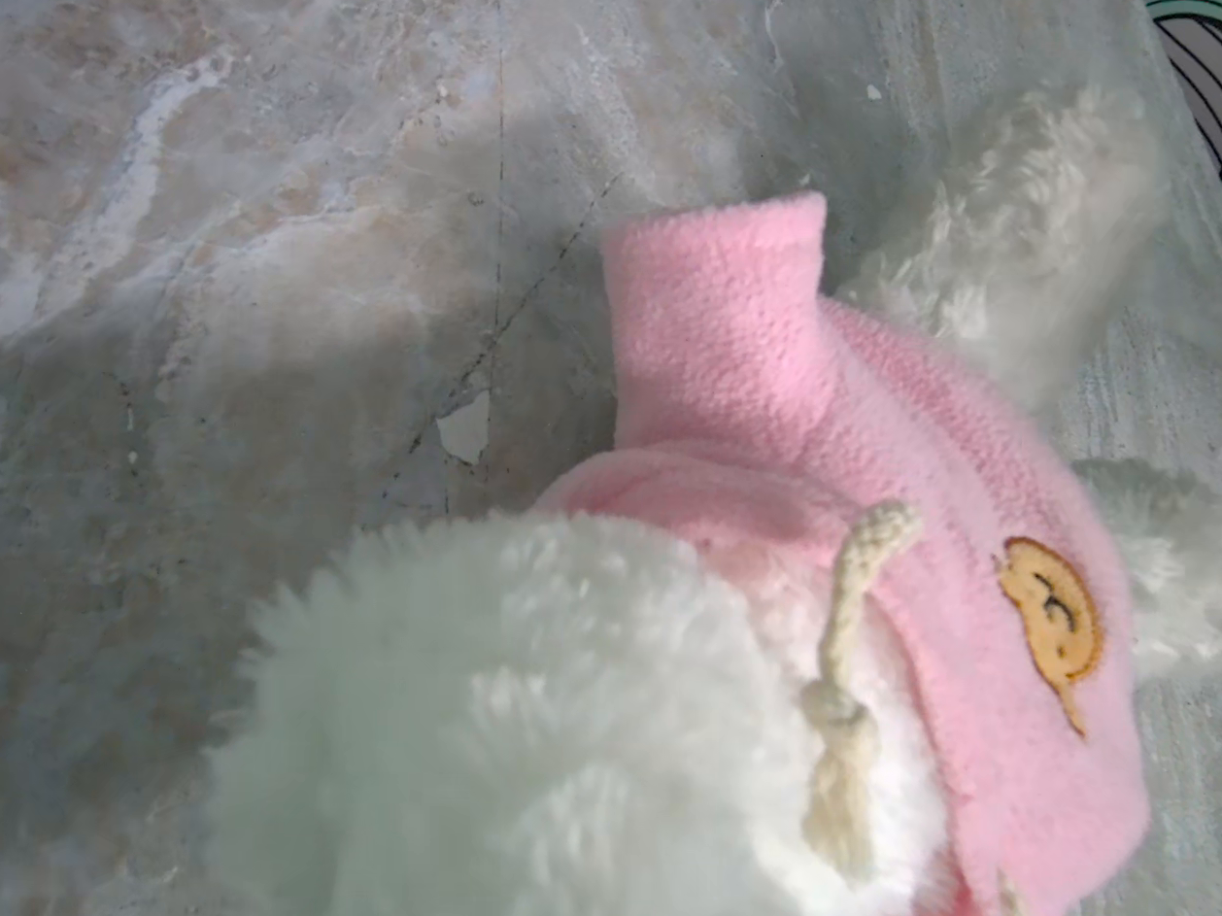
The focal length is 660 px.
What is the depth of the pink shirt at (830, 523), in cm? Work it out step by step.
Actual size: about 16.1 cm
Endpoints: (624, 226), (1087, 893)
Apparent size = sqrt((1087 - 624)^2 + (893 - 226)^2) = 812 px
Depth = focal length * actual size / apparent size = 660 * 16.1 / 812 = 13.1 cm
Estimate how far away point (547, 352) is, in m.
0.20
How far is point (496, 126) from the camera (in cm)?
20.6
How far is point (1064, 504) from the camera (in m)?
0.16
